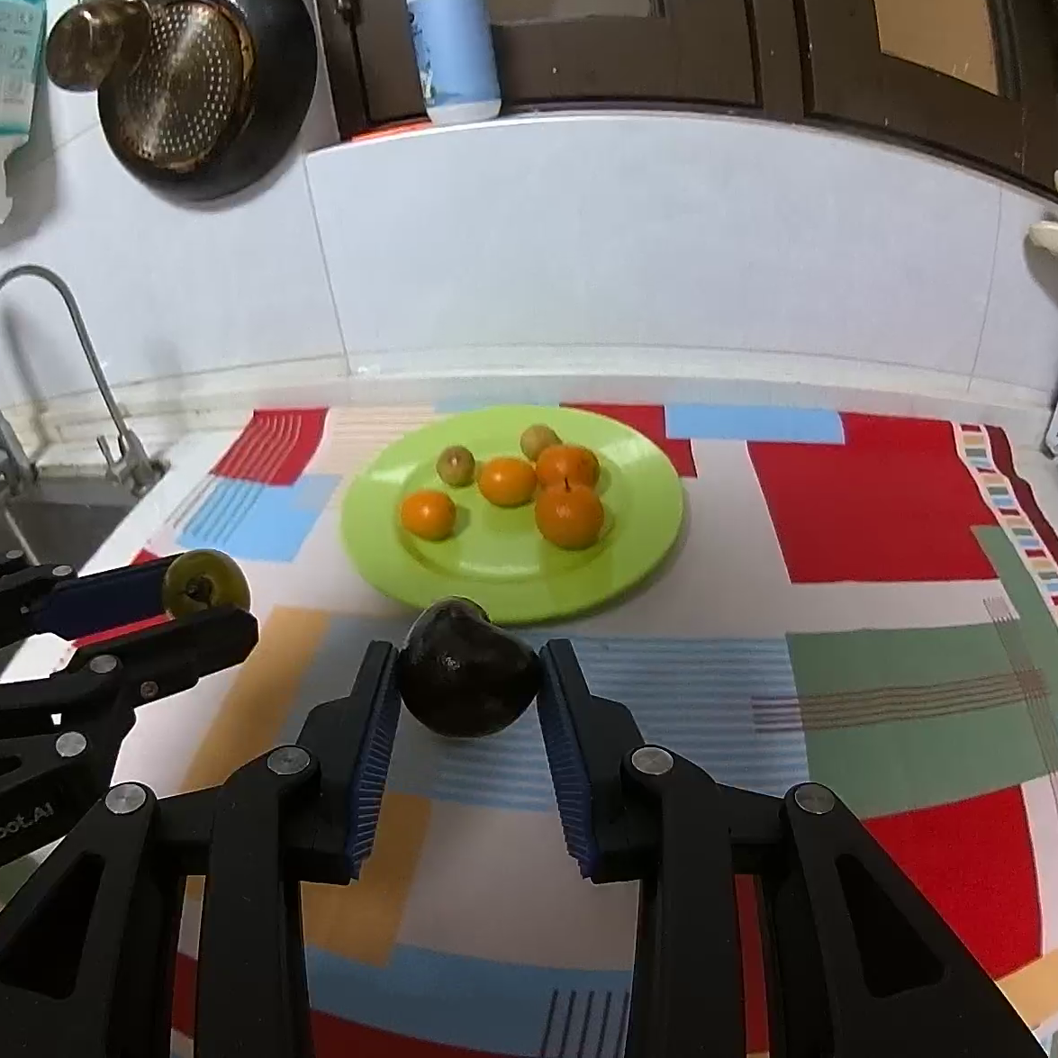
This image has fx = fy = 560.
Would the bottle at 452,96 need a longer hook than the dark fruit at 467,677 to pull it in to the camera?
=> Yes.
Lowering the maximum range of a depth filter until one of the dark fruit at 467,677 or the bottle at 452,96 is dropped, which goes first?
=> The bottle.
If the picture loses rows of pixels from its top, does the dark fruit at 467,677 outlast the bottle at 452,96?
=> Yes.
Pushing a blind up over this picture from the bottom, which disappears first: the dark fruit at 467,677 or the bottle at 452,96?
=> The dark fruit.
